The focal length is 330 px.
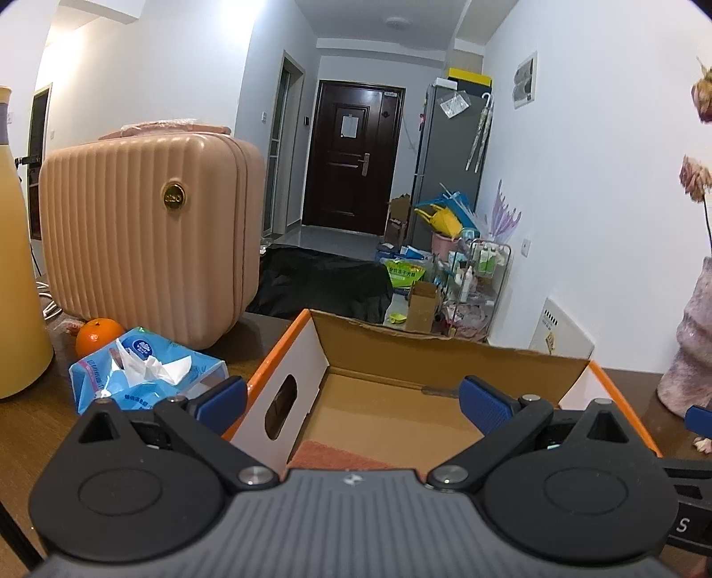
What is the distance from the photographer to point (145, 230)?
0.278 metres

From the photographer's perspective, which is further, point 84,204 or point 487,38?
point 487,38

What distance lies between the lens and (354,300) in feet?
3.650

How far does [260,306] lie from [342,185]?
3594 mm

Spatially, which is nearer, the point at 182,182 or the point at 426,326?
the point at 182,182

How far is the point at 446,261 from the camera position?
2.320 m

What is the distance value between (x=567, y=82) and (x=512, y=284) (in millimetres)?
1128

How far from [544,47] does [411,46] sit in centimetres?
275.7

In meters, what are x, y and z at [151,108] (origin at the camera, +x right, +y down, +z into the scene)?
(-1.738, -1.622, 2.123)

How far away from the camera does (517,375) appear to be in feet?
1.062

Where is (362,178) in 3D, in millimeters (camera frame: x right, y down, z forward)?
(101, -1596, 4309)

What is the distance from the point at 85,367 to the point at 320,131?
14.957 ft

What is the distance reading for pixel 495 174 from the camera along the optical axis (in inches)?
86.57

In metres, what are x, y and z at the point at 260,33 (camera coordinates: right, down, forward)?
(-0.772, -2.177, 2.026)

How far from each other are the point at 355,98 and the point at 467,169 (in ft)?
7.472

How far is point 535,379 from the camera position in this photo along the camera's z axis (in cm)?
32.2

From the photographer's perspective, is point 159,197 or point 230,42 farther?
point 230,42

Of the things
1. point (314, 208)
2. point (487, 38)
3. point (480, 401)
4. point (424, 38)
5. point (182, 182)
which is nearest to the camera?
point (480, 401)

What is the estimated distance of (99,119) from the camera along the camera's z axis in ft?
7.074

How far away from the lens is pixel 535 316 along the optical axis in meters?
1.362

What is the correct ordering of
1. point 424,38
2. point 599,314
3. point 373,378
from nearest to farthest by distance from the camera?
point 373,378, point 599,314, point 424,38

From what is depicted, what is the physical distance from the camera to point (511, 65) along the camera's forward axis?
1818 mm

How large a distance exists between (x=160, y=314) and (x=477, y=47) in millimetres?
3748
